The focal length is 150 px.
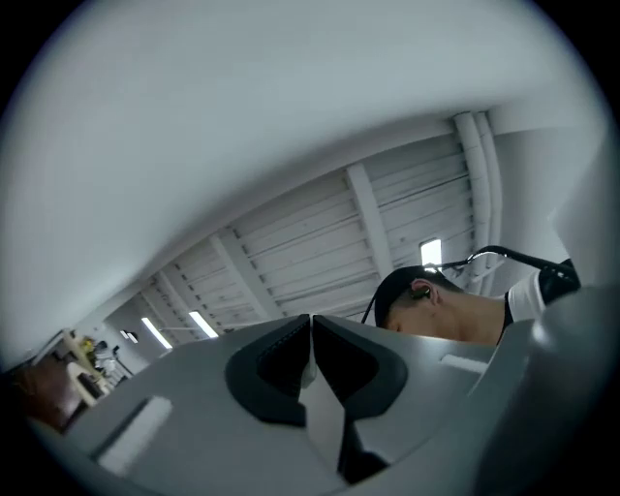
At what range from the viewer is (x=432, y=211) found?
1524 millimetres

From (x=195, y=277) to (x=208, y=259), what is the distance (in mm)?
679

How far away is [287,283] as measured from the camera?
2148mm

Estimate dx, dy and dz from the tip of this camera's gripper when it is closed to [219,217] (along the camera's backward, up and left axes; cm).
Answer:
(-131.1, 35.8, 96.7)

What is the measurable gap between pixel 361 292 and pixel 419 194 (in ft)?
5.099

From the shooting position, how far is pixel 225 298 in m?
2.457

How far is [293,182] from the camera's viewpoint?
1.231 metres

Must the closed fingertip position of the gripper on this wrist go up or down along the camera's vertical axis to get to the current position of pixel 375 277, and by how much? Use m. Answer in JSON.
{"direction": "down", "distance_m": 0.401}

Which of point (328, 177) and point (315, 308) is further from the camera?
point (315, 308)

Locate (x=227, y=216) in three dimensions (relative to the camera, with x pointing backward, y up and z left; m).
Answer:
(-1.409, 0.308, 0.854)

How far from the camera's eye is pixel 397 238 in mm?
1720

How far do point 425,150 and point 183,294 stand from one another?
4.571 m

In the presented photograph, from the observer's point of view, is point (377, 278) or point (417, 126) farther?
point (377, 278)

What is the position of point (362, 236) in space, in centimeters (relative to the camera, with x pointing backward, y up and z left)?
(-177.4, 11.2, -68.2)

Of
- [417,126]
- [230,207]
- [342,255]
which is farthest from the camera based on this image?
[342,255]

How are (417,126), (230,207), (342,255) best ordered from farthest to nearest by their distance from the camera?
(342,255)
(230,207)
(417,126)

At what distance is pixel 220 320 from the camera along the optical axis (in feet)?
9.001

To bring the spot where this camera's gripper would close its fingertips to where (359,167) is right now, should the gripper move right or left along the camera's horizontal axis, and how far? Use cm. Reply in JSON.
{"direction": "right", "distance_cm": 46.6}

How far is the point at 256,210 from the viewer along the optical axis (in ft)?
5.906

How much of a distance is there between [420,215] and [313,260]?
152.6cm

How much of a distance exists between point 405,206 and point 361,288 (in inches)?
49.81

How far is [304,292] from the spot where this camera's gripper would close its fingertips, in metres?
2.163

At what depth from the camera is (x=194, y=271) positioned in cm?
233.3

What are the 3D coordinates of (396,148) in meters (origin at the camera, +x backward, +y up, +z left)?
(-1.329, 1.100, -0.997)

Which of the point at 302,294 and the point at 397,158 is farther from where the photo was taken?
the point at 302,294

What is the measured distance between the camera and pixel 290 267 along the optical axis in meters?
2.045

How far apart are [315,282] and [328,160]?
1583 mm
